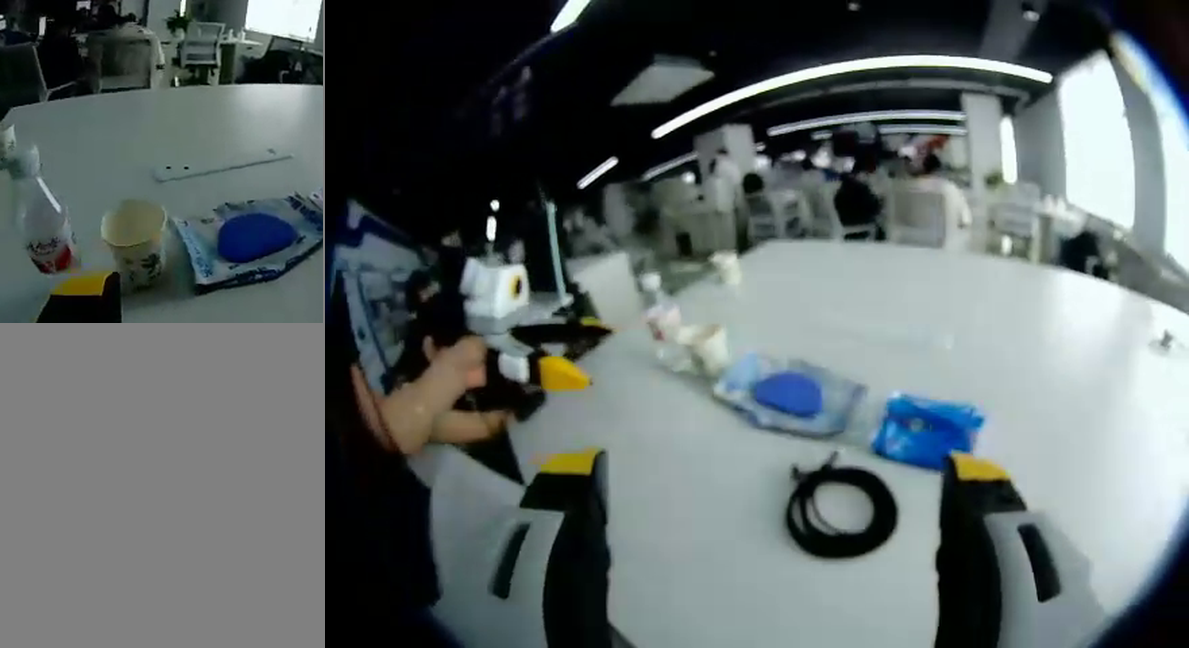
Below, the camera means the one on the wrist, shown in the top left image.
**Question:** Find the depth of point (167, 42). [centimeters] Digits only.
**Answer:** 290.3

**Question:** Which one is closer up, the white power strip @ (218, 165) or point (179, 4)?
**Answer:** white power strip @ (218, 165)

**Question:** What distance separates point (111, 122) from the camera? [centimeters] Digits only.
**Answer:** 73.2

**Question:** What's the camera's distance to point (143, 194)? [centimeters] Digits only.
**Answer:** 45.1

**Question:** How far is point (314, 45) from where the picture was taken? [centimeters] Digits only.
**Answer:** 268.1

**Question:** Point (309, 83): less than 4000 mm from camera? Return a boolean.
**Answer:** true

